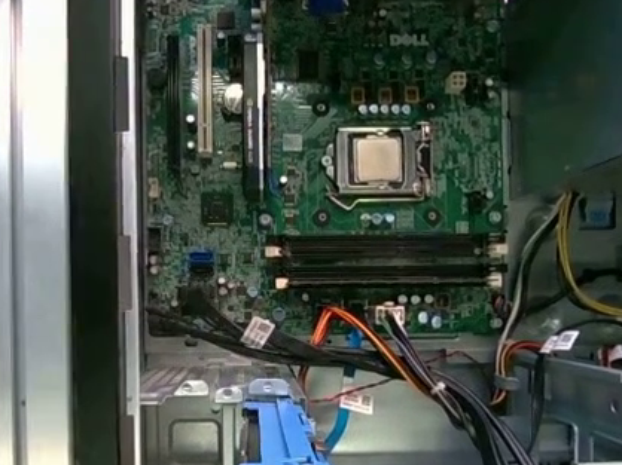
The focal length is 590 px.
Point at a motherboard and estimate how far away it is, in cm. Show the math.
Pixel: (326, 170)
Opposite edges: (145, 155), (504, 159)
Apparent size = √((504 − 145)² + (159 − 155)²) = 359 px
Actual size ≈ 24.4 cm
Depth = focal length × actual size / apparent size = 590 × 24.4 / 359 = 40.1 cm
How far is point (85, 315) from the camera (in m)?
0.242
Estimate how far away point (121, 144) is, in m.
0.247
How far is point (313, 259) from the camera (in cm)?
38.9
